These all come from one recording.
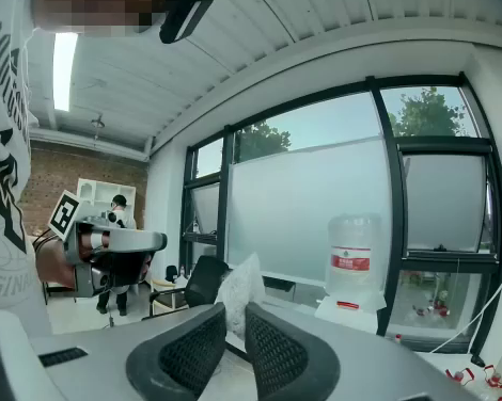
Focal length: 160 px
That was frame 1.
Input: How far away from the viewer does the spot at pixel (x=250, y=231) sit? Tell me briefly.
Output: 177 centimeters from the camera.
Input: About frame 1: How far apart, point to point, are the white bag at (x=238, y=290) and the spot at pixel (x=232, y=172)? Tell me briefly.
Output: Roughly 204 centimeters.
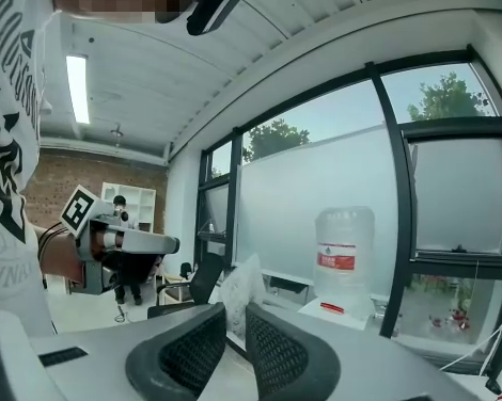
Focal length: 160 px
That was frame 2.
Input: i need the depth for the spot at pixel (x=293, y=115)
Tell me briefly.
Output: Looks like 169 centimeters.
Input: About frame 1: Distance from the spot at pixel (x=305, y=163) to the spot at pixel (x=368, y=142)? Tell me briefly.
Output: About 59 centimeters apart.
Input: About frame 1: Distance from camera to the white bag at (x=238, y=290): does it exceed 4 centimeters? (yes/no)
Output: yes
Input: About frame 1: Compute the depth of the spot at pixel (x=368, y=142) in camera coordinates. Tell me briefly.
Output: Estimated at 119 centimeters.
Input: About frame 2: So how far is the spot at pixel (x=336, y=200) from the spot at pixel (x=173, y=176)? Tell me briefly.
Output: Approximately 307 centimeters.
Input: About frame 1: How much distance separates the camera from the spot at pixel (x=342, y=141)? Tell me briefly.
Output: Around 134 centimeters.
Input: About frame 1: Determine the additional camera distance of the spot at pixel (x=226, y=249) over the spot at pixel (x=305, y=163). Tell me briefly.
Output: 40 centimeters more distance.
